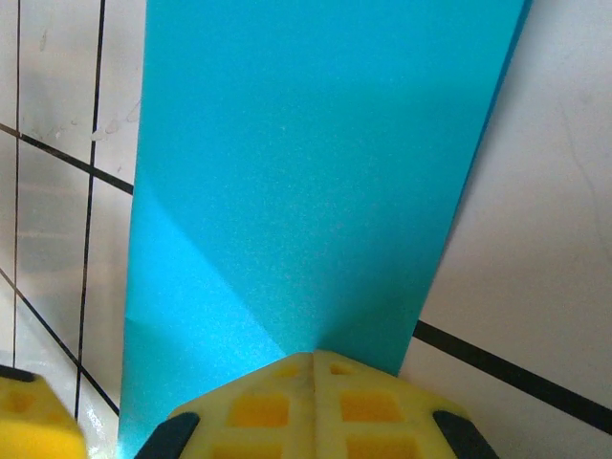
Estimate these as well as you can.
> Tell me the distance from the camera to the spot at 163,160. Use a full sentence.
In this image, the depth of the spot at 163,160 is roughly 120 mm.
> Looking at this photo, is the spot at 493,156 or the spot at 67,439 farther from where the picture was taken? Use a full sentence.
Between the spot at 493,156 and the spot at 67,439, the object deeper in the scene is the spot at 67,439.
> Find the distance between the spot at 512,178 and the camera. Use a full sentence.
The distance between the lens and the spot at 512,178 is 66 mm.
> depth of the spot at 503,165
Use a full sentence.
The z-distance from the camera to the spot at 503,165 is 67 mm.
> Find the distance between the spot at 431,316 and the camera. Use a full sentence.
From the lens, the spot at 431,316 is about 77 mm away.
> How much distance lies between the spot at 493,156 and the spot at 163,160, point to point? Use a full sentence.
A straight line from the spot at 493,156 to the spot at 163,160 would be 96 mm long.
